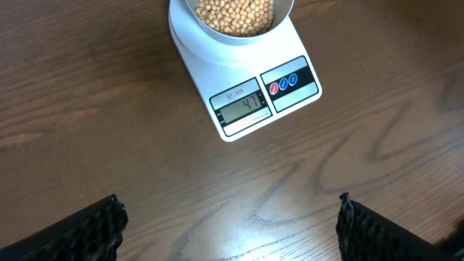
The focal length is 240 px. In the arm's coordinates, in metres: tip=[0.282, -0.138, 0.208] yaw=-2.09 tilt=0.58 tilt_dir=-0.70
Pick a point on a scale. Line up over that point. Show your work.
Scale: at (255, 78)
Going straight down, the gripper lands at: (214, 174)
Gap right in the picture: about 0.050 m
Gap up in the picture: about 0.123 m
Picture right, in the arm's axes = (cos(yaw), sin(yaw)) = (cos(-2.09), sin(-2.09)) = (-0.496, -0.868)
Picture up, in the arm's axes = (-sin(yaw), cos(yaw)) = (0.868, -0.496)
Move = gap right * picture right + gap up * picture up = 0.050 * (-0.496, -0.868) + 0.123 * (0.868, -0.496) = (0.082, -0.104) m
New position = tip + move = (0.282, -0.138) + (0.082, -0.104) = (0.364, -0.242) m
Distance to move = sqrt(0.082^2 + (-0.104)^2) = 0.132 m
Already lined up (within 0.02 m)? 0.132 >= 0.02, so no
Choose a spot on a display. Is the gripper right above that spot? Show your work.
Display: at (245, 105)
Going straight down, the gripper lands at: (214, 174)
Gap right in the picture: about 0.038 m
Gap up in the picture: about 0.089 m
Picture right, in the arm's axes = (cos(yaw), sin(yaw)) = (cos(-2.09), sin(-2.09)) = (-0.496, -0.868)
Picture up, in the arm's axes = (-sin(yaw), cos(yaw)) = (0.868, -0.496)
Move = gap right * picture right + gap up * picture up = 0.038 * (-0.496, -0.868) + 0.089 * (0.868, -0.496) = (0.058, -0.077) m
New position = tip + move = (0.282, -0.138) + (0.058, -0.077) = (0.340, -0.215) m
Distance to move = sqrt(0.058^2 + (-0.077)^2) = 0.096 m
Lined up (within 0.02 m)? 0.096 >= 0.02, so no
